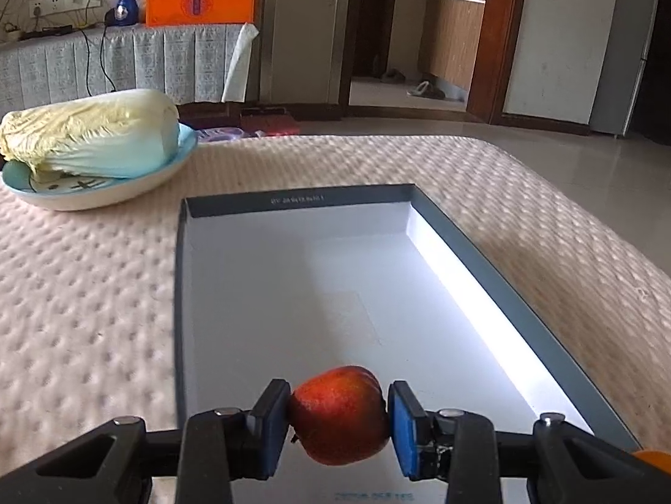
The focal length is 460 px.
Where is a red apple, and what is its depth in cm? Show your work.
Position in the image: (335, 413)
Edges: (323, 373), (356, 461)
Size in pixels = √((356 − 323)² + (461 − 373)²) = 94 px
Actual size ≈ 2.9 cm
Distance = focal length × actual size / size in pixels = 460 × 2.9 / 94 = 14.2 cm
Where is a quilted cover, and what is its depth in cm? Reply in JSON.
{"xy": [43, 316], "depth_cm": 24.5}
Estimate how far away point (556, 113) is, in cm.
260.6
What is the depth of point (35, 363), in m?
0.215
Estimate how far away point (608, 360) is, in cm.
25.8
